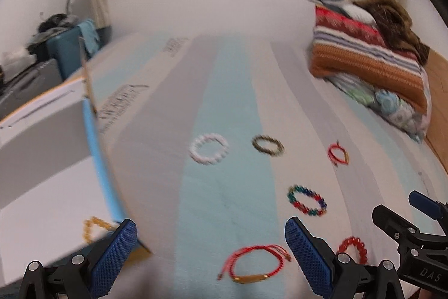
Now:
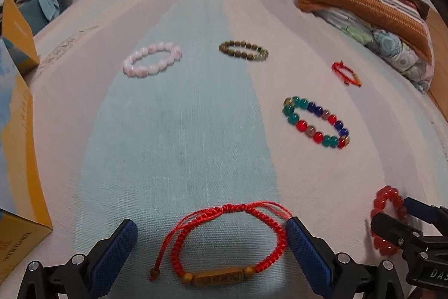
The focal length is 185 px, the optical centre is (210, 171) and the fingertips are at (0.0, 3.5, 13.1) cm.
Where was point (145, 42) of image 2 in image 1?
[200, 125]
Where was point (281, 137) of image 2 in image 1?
[285, 211]
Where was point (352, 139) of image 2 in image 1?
[329, 209]
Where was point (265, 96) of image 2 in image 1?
[278, 185]
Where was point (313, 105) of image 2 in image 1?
[306, 190]
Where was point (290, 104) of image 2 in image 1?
[292, 190]
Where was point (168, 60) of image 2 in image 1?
[221, 153]
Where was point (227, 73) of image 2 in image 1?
[257, 166]
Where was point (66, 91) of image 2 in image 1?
[146, 158]
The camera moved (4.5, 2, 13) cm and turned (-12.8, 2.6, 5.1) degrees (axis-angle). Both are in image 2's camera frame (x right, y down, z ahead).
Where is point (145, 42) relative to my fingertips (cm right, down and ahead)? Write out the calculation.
In image 1: (200, 125)
Lens distortion: too large to triangulate
Depth by eye ~ 21.5 cm
Right of the camera ~ -9.6 cm
Down from the camera ~ -19.3 cm
Offset = (right, down, depth) - fingertips = (-9.6, -19.3, 21.5) - (0.0, 3.5, 13.1) = (-9.6, -22.8, 8.4) cm
Between the fingers? no
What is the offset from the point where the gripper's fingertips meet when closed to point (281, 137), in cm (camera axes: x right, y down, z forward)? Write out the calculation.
In image 1: (285, 211)
Lens distortion: too large to triangulate
Depth by eye ~ 14.2 cm
Right of the camera ~ 5.8 cm
Down from the camera ~ -2.7 cm
Offset = (right, down, depth) - fingertips = (5.8, -2.7, 14.2) - (0.0, 3.5, 13.1) = (5.8, -6.2, 1.1) cm
Between the fingers? no
